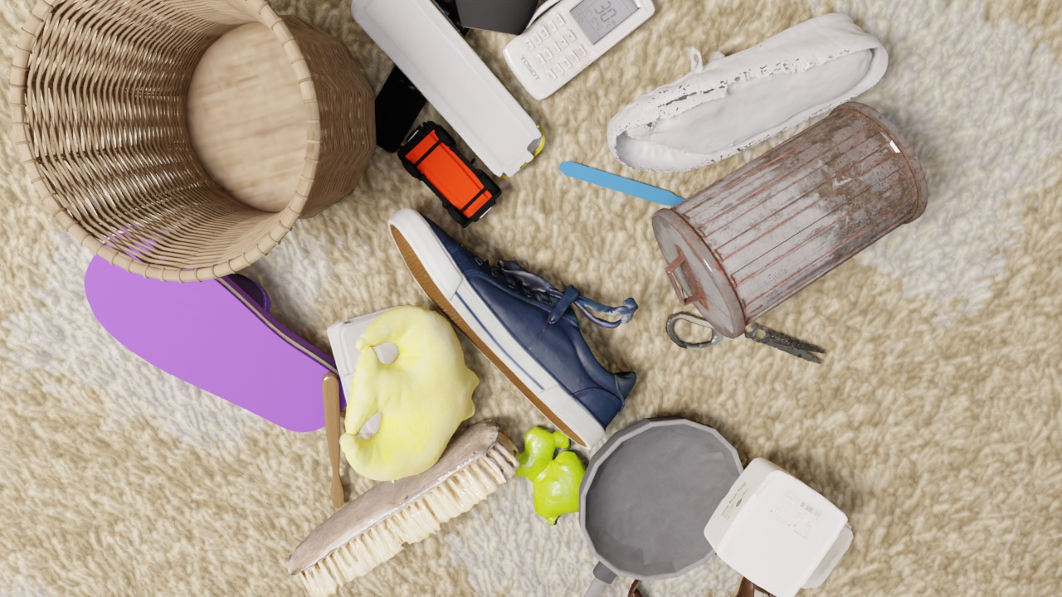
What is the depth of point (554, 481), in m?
0.776
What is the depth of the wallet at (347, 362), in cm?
75.2
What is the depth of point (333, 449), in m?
0.766
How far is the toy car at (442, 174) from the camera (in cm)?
71.0
